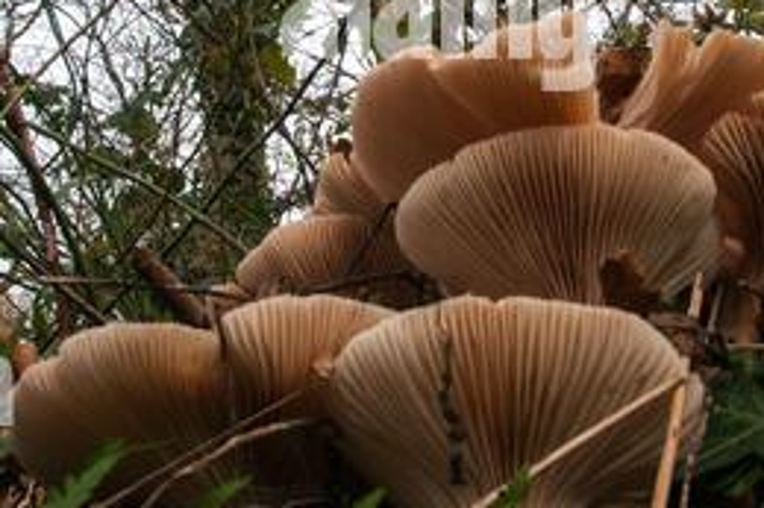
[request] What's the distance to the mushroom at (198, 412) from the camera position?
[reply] 52.8 centimetres.
